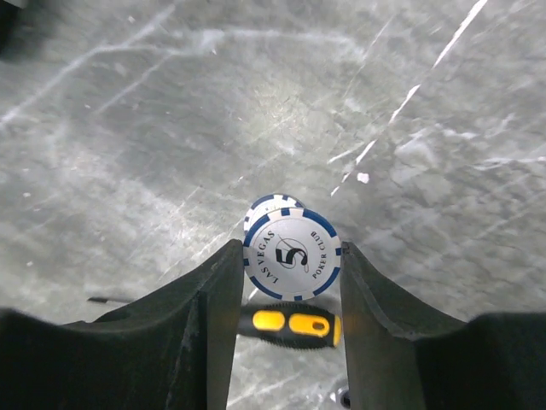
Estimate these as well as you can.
[request] How far does the spot at pixel (473, 164) lie from the point of view of this shot?
[reply] 0.208 m
[request] Tell me the distance from the viewpoint to the spot at pixel (498, 219).
[reply] 0.210 m
[request] depth of the spot at pixel (31, 94)
[reply] 0.236 m
[request] Distance between the spot at pixel (483, 149) and the spot at pixel (453, 132) please
[reply] 0.020 m
[request] What's the depth to the spot at pixel (104, 230)?
[reply] 0.241 m
[request] distance camera the spot at pixel (483, 149)
[reply] 0.206 m
